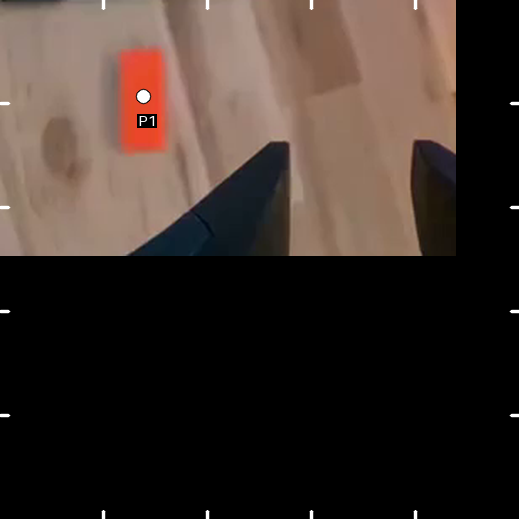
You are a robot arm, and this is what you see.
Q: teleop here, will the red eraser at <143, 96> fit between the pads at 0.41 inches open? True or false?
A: False
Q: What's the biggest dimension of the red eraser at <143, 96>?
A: Approx. 2.1 inches
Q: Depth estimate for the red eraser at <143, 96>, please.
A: Approx. 10.9 inches
